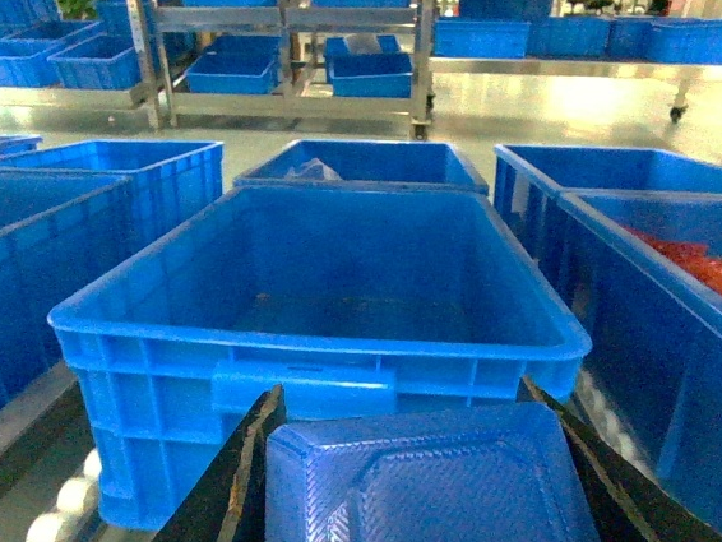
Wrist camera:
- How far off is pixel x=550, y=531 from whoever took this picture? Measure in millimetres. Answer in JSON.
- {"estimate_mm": 67}
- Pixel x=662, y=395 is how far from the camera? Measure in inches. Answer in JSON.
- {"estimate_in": 15.9}
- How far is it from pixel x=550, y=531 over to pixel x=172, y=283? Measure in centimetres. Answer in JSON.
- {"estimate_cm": 42.7}
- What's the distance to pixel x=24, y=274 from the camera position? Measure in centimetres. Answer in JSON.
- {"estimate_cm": 48.8}
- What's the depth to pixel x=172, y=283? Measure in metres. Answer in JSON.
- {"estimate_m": 0.449}
